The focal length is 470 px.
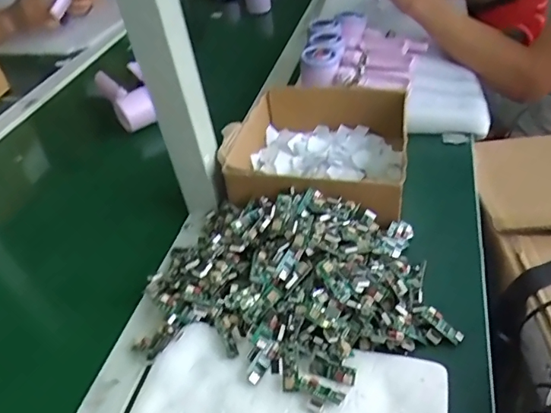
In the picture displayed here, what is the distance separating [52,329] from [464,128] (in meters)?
0.746

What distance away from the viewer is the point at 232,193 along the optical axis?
21.00 inches

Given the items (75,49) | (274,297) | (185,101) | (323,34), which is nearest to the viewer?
(274,297)

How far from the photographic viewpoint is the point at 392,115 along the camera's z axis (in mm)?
623

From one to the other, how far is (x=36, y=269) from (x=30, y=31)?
1.778 ft

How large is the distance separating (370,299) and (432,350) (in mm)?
68

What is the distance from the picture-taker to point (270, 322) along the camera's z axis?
422 millimetres

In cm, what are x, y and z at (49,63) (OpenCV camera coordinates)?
(-46.7, -29.7, 100.5)

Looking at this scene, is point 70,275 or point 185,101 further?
point 70,275

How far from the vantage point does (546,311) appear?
16.81 inches

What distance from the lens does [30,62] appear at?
1.002 metres

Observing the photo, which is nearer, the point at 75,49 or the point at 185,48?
the point at 185,48

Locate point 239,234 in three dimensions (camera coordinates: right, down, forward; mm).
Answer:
(-36, 29, 480)

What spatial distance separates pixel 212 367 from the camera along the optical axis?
41.2 cm

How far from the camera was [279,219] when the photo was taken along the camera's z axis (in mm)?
467

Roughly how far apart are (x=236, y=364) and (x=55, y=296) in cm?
53.8

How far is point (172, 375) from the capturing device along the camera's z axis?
0.410m

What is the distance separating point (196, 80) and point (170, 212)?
34.3 cm

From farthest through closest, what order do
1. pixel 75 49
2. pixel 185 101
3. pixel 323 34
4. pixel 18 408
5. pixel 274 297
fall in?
pixel 75 49, pixel 18 408, pixel 323 34, pixel 185 101, pixel 274 297

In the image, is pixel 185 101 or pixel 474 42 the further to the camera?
pixel 474 42

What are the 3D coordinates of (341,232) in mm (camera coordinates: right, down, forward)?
(65, 26, 463)

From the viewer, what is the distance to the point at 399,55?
0.717 m

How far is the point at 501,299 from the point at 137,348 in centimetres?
36.1
